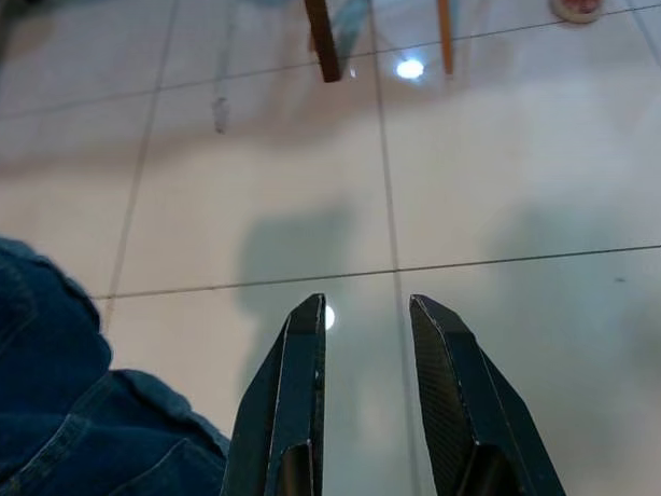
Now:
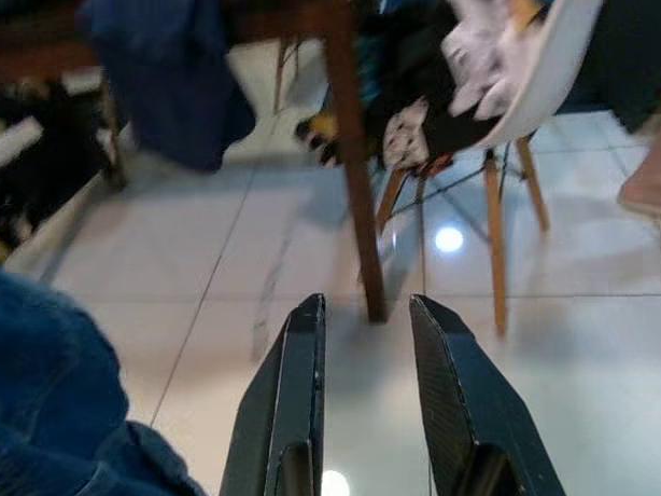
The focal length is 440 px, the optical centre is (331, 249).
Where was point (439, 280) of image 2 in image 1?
[388, 36]
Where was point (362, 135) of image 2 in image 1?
out of view
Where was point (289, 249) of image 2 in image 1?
[236, 32]
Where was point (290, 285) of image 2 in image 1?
[243, 63]
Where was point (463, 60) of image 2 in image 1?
out of view
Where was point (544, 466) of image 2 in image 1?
on the gripper
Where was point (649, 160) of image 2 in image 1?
out of view
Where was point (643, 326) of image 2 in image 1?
[576, 42]
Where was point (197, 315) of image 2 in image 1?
[156, 105]
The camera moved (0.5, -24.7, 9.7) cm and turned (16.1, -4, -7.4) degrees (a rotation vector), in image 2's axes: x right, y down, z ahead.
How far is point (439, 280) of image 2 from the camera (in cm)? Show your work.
In image 1: (388, 36)
Lens distortion: small
Corrected for the turn = (388, 36) rotated by (-16.1, 4, 7.4) degrees = (431, 182)
Disparity in y = 182 - 280 = -98 px
Pixels from centre = 182 - 249 = -67 px
Depth = (focal length * move down - pixels from centre * move ahead) / disparity = (440 * (-24.7) - (-67) * 9.7) / (-98) = (-10868 - (-649.9)) / (-98) = -10218.1 / (-98) = 104.3 cm
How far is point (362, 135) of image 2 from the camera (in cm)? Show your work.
In image 1: out of view, so can't triangulate
Depth by eye ≈ 66.9 cm
